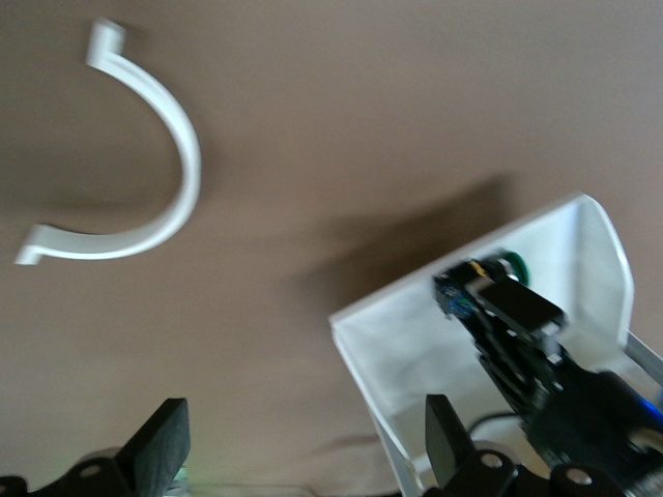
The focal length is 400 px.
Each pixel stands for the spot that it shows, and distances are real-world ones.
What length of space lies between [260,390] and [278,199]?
0.277 meters

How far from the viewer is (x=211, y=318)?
420 millimetres

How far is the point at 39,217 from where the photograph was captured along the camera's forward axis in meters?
0.311

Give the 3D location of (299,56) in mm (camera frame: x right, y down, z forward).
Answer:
(-25, -144, 292)

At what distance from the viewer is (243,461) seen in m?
0.608

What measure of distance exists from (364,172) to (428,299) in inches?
5.40

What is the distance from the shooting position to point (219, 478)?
0.619 metres

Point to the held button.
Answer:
(509, 268)

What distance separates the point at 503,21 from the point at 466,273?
0.671 feet

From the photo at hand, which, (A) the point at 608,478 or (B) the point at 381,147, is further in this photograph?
(B) the point at 381,147

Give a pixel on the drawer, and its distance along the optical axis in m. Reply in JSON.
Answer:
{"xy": [415, 361], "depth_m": 0.440}

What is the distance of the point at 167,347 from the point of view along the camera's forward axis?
42.7 cm

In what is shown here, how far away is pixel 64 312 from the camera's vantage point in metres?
0.368

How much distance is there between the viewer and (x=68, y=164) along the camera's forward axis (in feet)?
0.965

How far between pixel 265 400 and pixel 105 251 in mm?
299

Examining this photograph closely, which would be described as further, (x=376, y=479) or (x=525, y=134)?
(x=376, y=479)

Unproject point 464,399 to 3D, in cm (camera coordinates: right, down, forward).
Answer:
(14.5, 16.4, 44.7)

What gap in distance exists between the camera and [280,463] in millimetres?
640

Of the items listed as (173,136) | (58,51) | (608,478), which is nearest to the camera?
(608,478)
